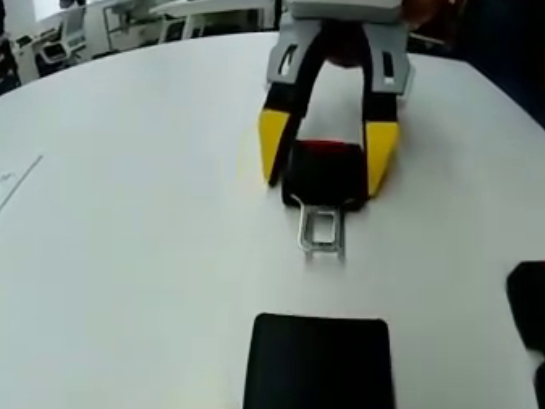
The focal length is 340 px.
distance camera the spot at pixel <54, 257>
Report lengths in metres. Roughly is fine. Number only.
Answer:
0.20
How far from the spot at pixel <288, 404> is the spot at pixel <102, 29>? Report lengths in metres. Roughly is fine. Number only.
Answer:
4.65
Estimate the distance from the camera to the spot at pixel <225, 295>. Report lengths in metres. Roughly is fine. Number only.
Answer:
0.17
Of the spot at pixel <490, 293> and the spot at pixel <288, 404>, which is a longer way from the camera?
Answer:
spot at pixel <490, 293>
